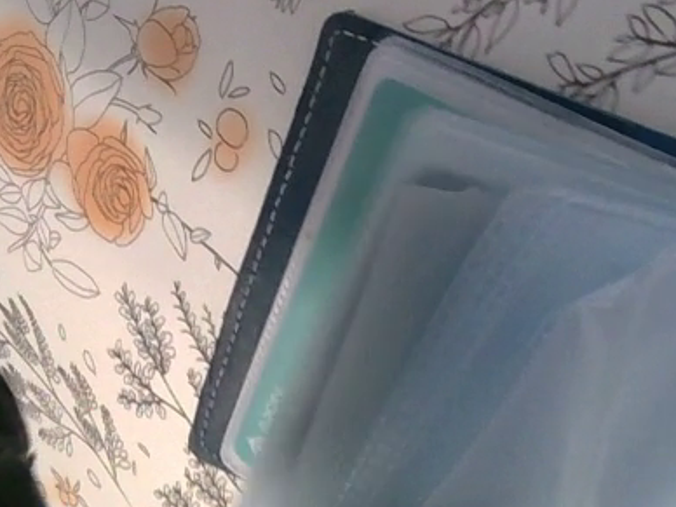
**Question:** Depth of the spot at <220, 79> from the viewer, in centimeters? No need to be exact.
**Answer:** 16 cm.

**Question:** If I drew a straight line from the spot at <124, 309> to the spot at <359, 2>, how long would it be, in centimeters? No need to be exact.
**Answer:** 10 cm.

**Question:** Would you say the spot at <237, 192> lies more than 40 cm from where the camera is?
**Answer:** No.

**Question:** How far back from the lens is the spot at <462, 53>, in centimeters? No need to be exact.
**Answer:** 13 cm.

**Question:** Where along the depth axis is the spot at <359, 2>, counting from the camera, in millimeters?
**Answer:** 143 mm.

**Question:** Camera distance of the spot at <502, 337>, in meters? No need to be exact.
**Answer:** 0.12 m.

